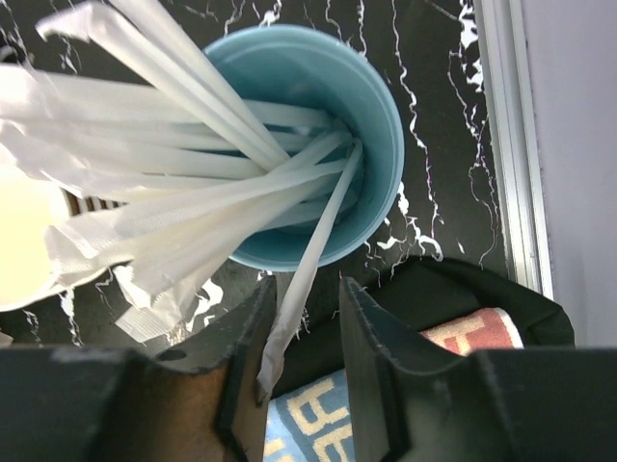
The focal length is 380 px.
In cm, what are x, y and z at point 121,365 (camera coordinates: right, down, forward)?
(-1.8, 1.2, 3.4)

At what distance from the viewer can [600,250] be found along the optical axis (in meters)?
0.285

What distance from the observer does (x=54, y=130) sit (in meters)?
0.113

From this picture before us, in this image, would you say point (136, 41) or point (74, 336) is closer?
point (136, 41)

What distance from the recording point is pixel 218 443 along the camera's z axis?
63 mm

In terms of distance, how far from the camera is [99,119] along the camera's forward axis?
0.421 ft

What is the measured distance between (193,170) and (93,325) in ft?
0.807

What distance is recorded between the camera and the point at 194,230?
141mm

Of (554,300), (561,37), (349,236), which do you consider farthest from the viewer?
(554,300)

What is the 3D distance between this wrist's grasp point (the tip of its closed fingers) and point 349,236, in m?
0.044

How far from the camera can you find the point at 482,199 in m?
0.316

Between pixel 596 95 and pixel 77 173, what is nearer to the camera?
pixel 77 173

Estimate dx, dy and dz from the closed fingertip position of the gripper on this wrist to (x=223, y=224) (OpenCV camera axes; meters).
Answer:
(-0.034, -0.024, 0.004)

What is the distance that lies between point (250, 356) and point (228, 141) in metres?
0.130

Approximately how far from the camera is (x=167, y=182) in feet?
0.468

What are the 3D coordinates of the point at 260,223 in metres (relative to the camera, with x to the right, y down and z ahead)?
(-0.023, -0.005, 0.172)

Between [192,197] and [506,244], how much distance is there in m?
0.277

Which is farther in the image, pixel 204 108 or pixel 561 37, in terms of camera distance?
pixel 561 37

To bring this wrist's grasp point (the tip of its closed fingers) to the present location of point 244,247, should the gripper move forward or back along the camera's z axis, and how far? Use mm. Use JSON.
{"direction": "forward", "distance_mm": 24}

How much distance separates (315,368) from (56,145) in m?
0.252

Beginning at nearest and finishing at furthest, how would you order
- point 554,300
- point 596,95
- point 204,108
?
point 204,108
point 596,95
point 554,300

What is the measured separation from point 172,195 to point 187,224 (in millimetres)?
12

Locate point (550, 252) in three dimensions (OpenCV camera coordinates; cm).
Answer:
(20.8, 1.5, 32.6)

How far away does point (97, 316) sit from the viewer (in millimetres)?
333

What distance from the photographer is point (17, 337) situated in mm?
337

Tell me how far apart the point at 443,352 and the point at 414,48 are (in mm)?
294

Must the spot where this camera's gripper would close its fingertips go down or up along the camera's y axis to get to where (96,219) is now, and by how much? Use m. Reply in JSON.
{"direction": "up", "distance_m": 0.024}
